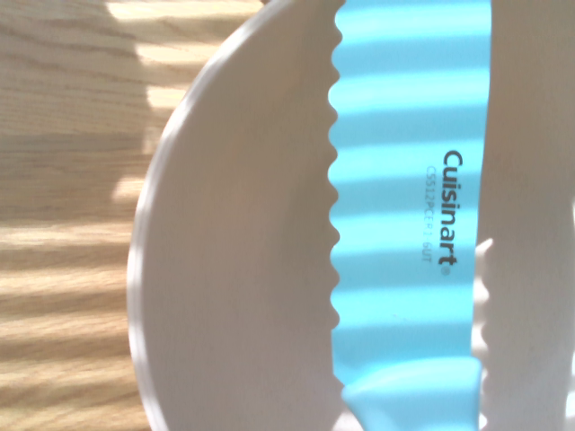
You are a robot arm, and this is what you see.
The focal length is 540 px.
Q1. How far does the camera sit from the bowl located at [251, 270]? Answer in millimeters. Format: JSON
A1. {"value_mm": 207}

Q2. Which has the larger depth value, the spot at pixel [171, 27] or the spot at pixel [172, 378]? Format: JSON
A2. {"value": "spot at pixel [171, 27]"}

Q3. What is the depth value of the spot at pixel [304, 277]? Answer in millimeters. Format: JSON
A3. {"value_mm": 224}

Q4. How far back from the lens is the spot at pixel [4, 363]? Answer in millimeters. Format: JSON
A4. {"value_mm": 236}

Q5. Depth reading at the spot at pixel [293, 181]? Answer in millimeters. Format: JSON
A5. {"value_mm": 216}

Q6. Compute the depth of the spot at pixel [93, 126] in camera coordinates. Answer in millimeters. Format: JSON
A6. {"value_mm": 243}

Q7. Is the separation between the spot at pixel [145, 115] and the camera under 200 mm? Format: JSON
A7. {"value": false}

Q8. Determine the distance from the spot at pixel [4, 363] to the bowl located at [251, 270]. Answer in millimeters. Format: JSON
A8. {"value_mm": 120}

